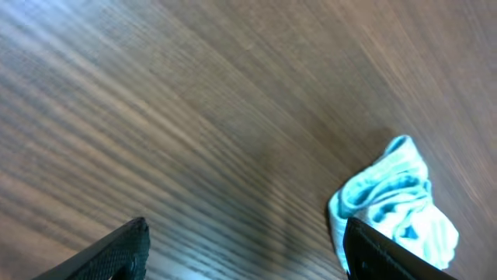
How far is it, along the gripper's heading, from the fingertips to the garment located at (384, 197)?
0.096 metres.

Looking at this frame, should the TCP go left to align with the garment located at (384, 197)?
No.

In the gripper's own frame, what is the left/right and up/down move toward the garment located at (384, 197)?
0.113 metres to the right / 0.061 metres down.

